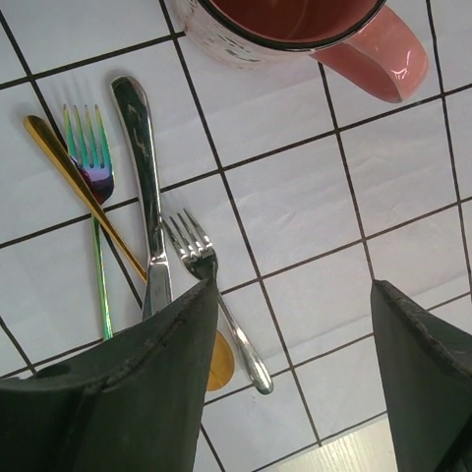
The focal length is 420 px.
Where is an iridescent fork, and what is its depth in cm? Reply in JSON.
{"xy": [88, 151], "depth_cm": 25.0}
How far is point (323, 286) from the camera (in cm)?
32.1
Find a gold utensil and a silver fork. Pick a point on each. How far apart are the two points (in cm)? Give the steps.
Gold utensil: pixel (39, 130), depth ≈ 23.7 cm
Silver fork: pixel (196, 251), depth ≈ 28.5 cm
Offset across the image ≈ 10.5 cm
Depth offset = 28.5 − 23.7 = 4.8 cm
Distance = √(offset across the image² + depth offset²) = √(10.5² + 4.8²) = 11.5 cm
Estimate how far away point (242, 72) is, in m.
0.260
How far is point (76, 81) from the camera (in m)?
0.239
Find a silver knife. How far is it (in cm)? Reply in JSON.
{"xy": [129, 93], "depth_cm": 24.6}
